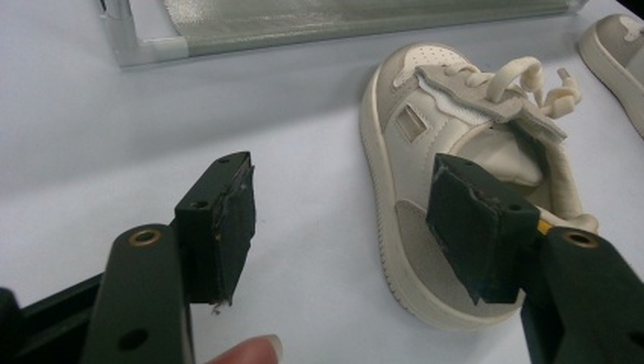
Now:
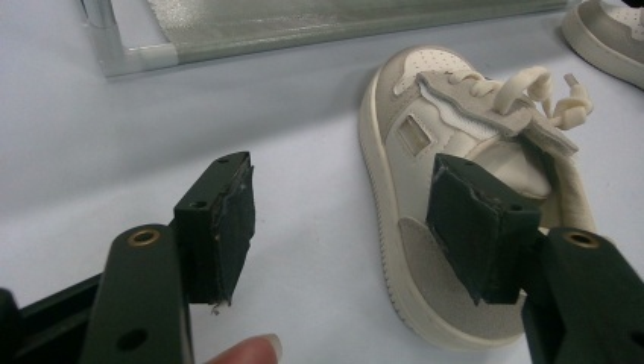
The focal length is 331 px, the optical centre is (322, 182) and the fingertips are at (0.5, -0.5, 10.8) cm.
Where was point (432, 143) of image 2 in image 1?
[427, 129]
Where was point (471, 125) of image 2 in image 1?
[465, 112]
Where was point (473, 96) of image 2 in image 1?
[467, 86]
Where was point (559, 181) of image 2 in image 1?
[550, 168]
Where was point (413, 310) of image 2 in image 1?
[414, 297]
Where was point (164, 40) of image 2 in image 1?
[176, 33]
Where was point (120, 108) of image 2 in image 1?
[132, 97]
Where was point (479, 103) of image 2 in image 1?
[473, 93]
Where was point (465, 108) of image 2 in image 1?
[460, 97]
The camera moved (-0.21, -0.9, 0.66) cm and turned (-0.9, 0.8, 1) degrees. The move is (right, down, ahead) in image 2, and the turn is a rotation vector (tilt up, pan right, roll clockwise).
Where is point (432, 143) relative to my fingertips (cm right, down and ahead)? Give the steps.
In image 1: (427, 129)
Lens distortion: small
Without the rotation = (427, 129) rotated by (0.9, -0.8, -1) degrees = (421, 122)
Disparity in y = 122 - 143 = -21 px
Pixels from centre = 122 - 182 = -60 px
Depth = (focal length * move down - pixels from centre * move ahead) / disparity = (331 * (-0.9) - (-60) * 0.66) / (-21) = (-297.9 - (-39.6)) / (-21) = -258.3 / (-21) = 12.3 cm
Right of the camera = (x - centre x) * depth / focal length = (432 - 322) * 12.3 / 331 = 4.1 cm
Down from the camera = (y - centre y) * depth / focal length = (143 - 182) * 12.3 / 331 = -1.4 cm
Offset = (right, down, depth) - fingertips = (4.1, -1.4, 12.3) - (0.5, -0.5, 10.8) = (3.6, -0.9, 1.5) cm
Between the fingers? no
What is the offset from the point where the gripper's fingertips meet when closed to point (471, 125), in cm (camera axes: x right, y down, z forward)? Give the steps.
In image 1: (465, 112)
Lens distortion: small
Without the rotation = (465, 112) rotated by (0.9, -0.8, -1) degrees = (459, 105)
Disparity in y = 105 - 125 = -20 px
Pixels from centre = 105 - 182 = -77 px
Depth = (focal length * move down - pixels from centre * move ahead) / disparity = (331 * (-0.9) - (-77) * 0.66) / (-20) = (-297.9 - (-50.82)) / (-20) = -247.08 / (-20) = 12.4 cm
Right of the camera = (x - centre x) * depth / focal length = (471 - 322) * 12.4 / 331 = 5.6 cm
Down from the camera = (y - centre y) * depth / focal length = (125 - 182) * 12.4 / 331 = -2.1 cm
Offset = (right, down, depth) - fingertips = (5.6, -2.1, 12.4) - (0.5, -0.5, 10.8) = (5.1, -1.6, 1.6) cm
Between the fingers? no
